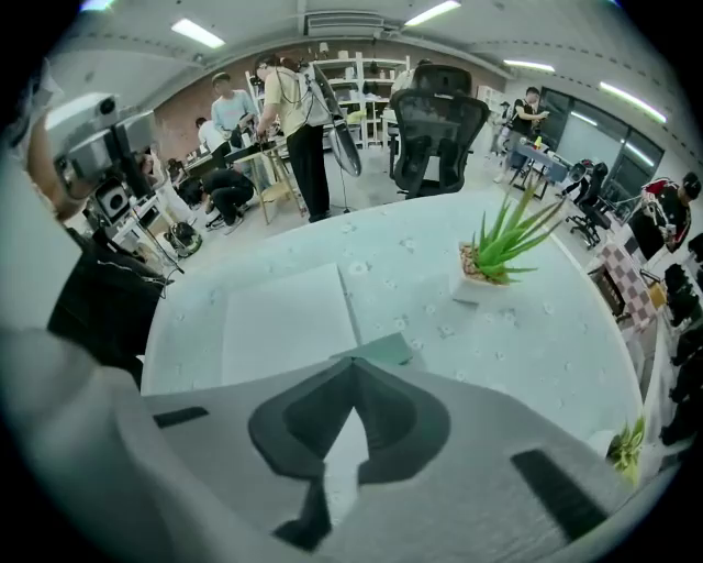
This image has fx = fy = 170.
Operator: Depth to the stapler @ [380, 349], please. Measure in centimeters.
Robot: 11.2cm
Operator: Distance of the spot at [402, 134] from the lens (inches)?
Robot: 31.5in
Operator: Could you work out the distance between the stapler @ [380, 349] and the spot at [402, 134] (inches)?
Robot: 46.0in
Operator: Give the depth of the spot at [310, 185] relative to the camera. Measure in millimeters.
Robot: 1150mm
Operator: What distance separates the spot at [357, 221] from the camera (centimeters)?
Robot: 25.3cm
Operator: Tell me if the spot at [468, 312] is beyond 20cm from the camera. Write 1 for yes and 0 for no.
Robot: 0
